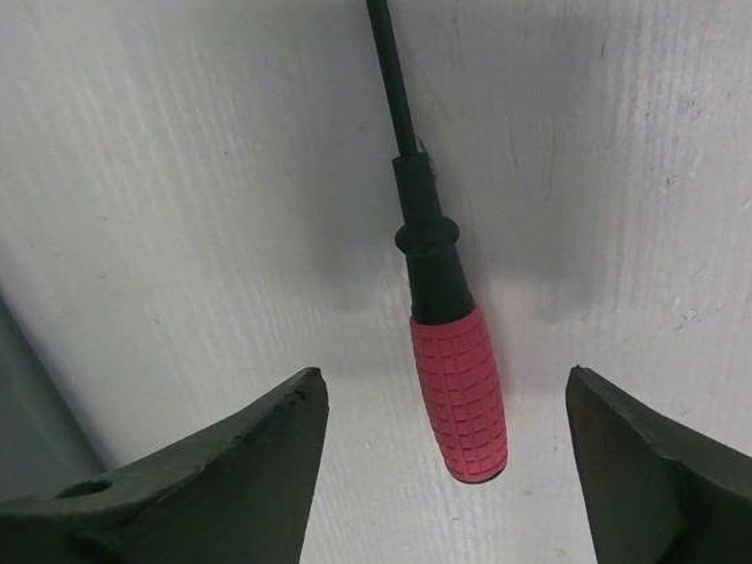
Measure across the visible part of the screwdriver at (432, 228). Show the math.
True size ≈ 1.6 cm
Edges: (395, 237), (456, 224)
Size in the image = √((456 - 395)² + (237 - 224)²) = 62 px
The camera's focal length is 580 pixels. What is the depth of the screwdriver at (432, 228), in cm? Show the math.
Distance from the camera = focal length · true size / size in the image = 580 · 1.6 / 62 = 15.0 cm
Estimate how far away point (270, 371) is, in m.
0.181
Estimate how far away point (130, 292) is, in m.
0.168
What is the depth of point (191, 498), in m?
0.072
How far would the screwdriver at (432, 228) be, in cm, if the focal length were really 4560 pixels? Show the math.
Distance from the camera = focal length · true size / size in the image = 4560 · 1.6 / 62 = 117.7 cm
